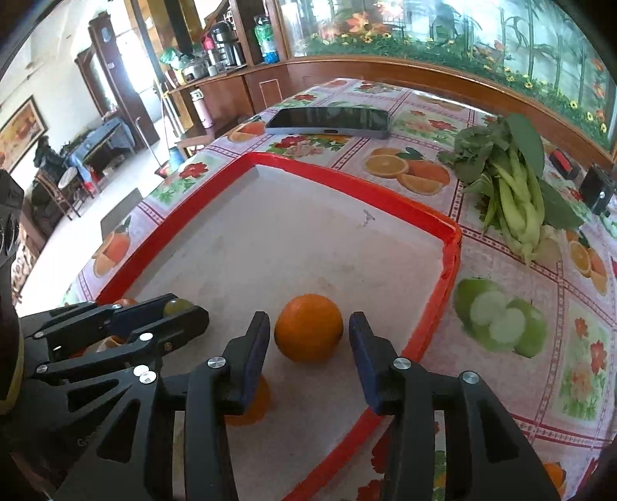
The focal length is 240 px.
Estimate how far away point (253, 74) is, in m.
0.969
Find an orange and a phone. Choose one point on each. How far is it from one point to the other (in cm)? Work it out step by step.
Orange: pixel (309, 324), depth ≈ 10.8 cm
Phone: pixel (365, 122), depth ≈ 25.9 cm
Difference across the image ≈ 21.4 cm
Depth difference = 25.9 - 10.8 = 15.1 cm
Total distance = √(difference across the image² + depth difference²) = √(21.4² + 15.1²) = 26.2 cm
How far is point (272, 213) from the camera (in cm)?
19.5
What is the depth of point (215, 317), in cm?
14.8
